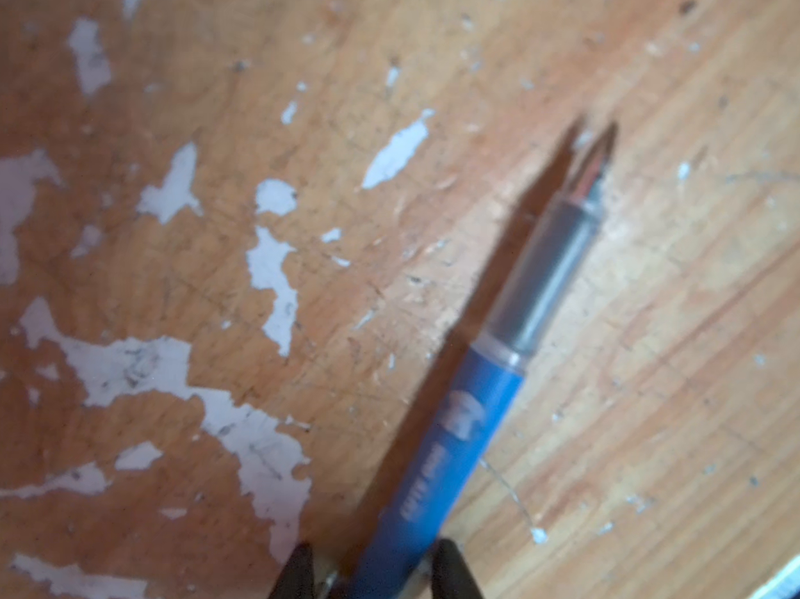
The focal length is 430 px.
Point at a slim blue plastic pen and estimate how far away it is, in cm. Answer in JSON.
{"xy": [440, 441], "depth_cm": 8.4}
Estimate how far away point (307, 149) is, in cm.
7.8
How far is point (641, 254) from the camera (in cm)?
8.7
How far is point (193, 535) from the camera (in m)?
0.093
